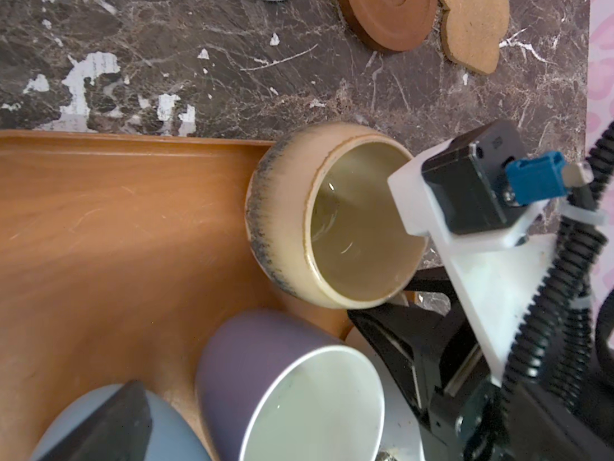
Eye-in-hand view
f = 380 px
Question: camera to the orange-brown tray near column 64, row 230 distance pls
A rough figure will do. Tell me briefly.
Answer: Around 19 cm.

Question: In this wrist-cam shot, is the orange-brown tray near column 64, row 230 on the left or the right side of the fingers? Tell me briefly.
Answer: Confirmed: left.

